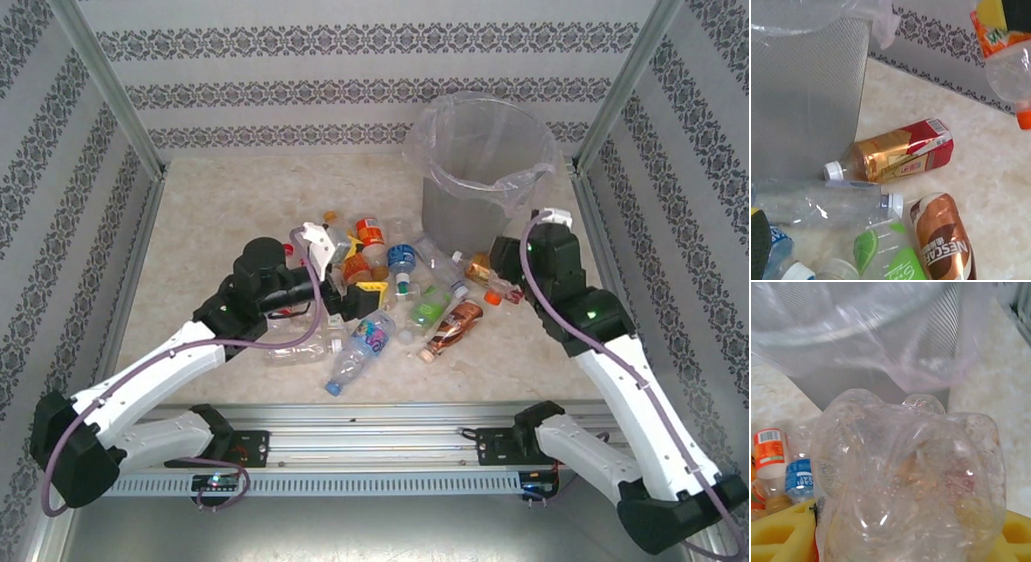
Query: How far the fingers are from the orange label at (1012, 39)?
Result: 20.7 cm
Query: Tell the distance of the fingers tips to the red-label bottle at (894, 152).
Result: 36.9 cm
